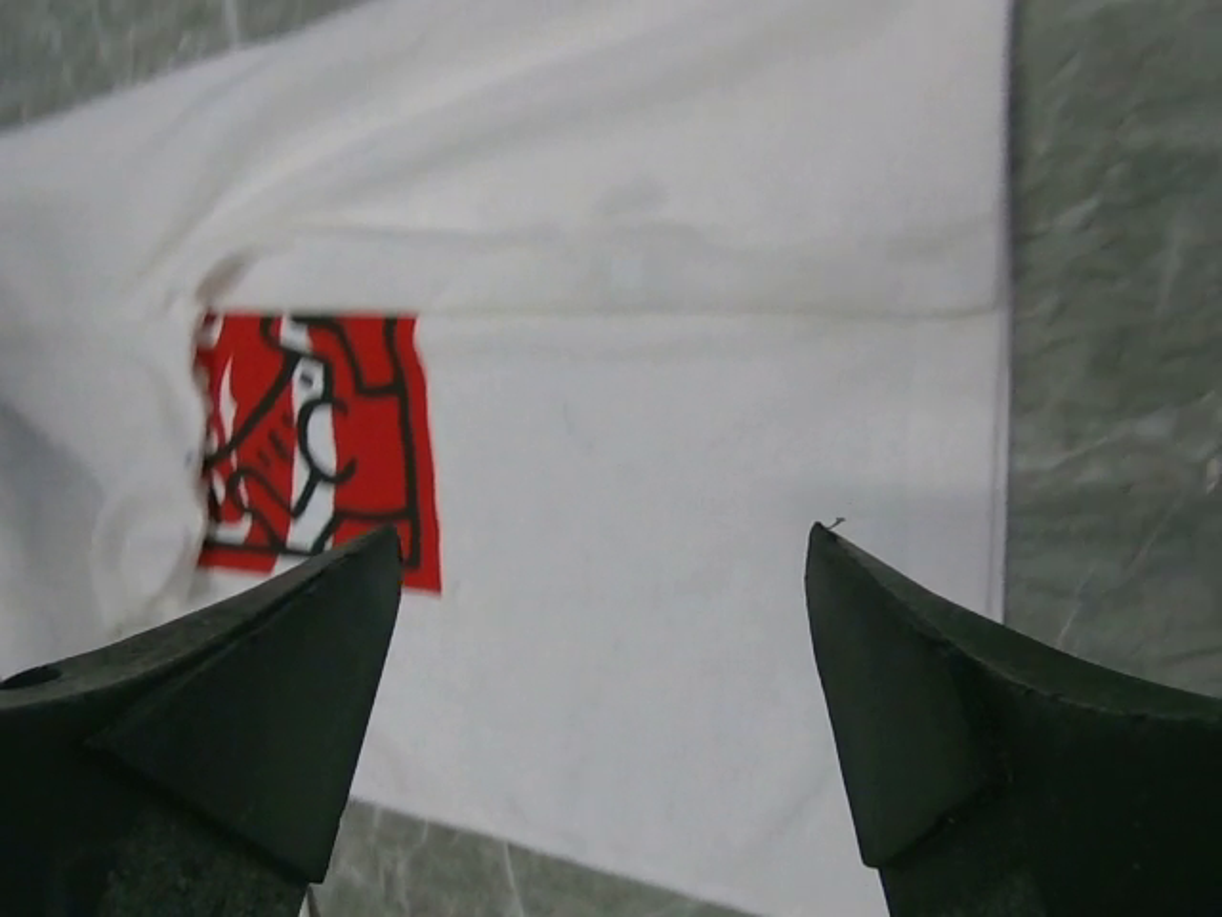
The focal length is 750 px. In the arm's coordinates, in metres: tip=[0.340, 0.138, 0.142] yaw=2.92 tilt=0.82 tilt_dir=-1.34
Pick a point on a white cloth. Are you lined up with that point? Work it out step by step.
White cloth: pixel (690, 237)
Where the gripper would land if lowered straight down: (774, 454)
Offset right in the image ≈ -0.031 m
Offset up in the image ≈ 0.076 m
Image right, in the arm's axes = (cos(yaw), sin(yaw)) = (cos(2.92), sin(2.92)) = (-0.976, 0.220)
Image up, in the arm's axes = (-sin(yaw), cos(yaw)) = (-0.220, -0.976)
Move = offset right * image right + offset up * image up = -0.031 * (-0.976, 0.220) + 0.076 * (-0.220, -0.976) = (0.014, -0.081) m
New position = tip + move = (0.340, 0.138) + (0.014, -0.081) = (0.354, 0.057) m
Length of the move = sqrt(0.014^2 + (-0.081)^2) = 0.082 m
Lined up (within 0.02 m)? 0.082 >= 0.02, so no
